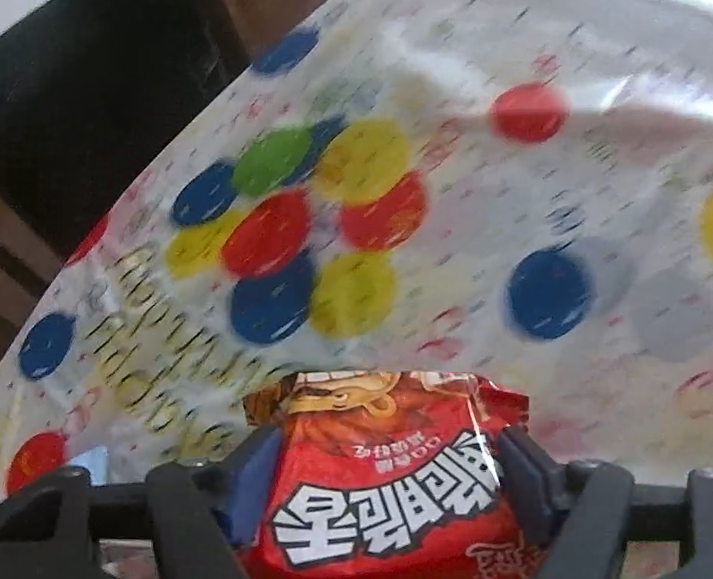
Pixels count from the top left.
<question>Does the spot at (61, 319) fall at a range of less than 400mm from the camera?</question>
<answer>Yes</answer>
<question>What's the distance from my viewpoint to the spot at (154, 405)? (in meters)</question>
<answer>0.257m.</answer>
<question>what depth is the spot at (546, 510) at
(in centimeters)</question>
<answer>I'd say 9.3cm.</answer>
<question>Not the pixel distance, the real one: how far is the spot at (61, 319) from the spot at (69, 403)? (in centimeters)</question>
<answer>Around 5.4cm.</answer>
